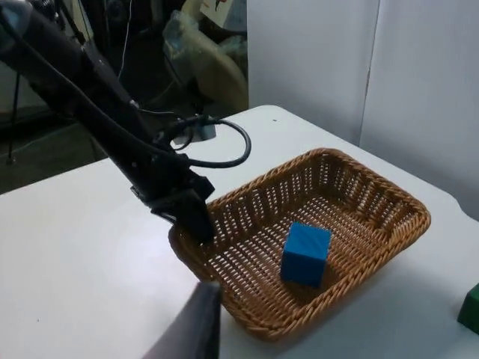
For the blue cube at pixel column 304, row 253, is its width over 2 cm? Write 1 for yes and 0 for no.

1

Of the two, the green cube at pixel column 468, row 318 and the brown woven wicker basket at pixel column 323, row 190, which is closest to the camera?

the green cube

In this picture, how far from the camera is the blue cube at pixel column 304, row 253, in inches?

roughly 21.8 in

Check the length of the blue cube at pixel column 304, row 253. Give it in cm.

roughly 7.2 cm

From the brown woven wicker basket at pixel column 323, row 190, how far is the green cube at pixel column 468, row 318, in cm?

roughly 26.8 cm

